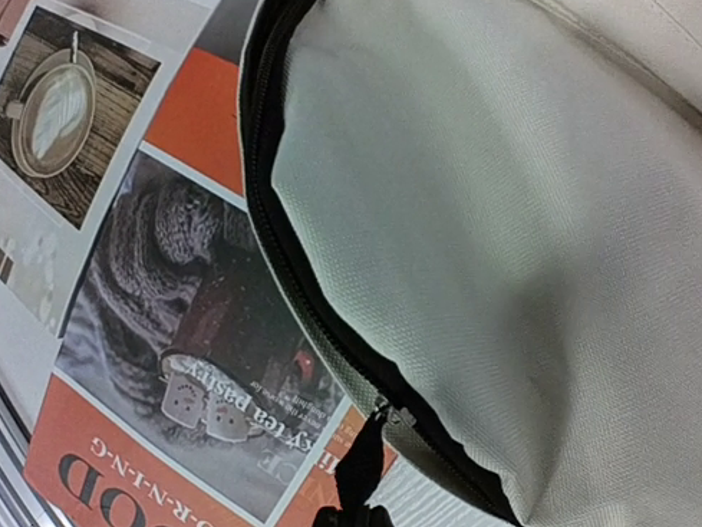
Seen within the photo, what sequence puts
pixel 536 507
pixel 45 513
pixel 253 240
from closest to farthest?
pixel 536 507 < pixel 253 240 < pixel 45 513

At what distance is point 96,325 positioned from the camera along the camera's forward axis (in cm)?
22.7

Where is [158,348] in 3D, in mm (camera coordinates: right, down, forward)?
(-91, 39, 219)

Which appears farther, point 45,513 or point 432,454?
point 45,513

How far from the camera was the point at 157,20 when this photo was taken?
8.45 inches

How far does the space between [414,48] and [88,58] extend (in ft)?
0.608

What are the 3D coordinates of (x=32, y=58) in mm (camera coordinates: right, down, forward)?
(-195, -126, 242)

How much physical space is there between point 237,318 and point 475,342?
11.6cm

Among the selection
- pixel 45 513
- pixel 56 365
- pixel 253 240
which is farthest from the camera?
pixel 45 513

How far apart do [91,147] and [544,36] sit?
0.700ft

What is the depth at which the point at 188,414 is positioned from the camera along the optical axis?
0.712 feet

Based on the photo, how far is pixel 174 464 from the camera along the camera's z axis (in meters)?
0.221

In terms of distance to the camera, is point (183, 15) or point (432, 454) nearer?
point (432, 454)

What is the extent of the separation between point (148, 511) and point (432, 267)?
0.209 meters

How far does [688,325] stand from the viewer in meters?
0.118

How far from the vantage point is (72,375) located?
233 mm

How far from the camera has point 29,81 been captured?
0.242m

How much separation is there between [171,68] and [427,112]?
135 mm

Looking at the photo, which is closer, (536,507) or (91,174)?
(536,507)

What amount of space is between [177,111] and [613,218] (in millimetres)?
186

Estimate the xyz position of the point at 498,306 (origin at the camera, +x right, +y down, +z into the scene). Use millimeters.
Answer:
(41, 12, 132)

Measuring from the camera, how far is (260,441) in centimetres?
21.0

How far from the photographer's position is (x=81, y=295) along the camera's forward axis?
228mm
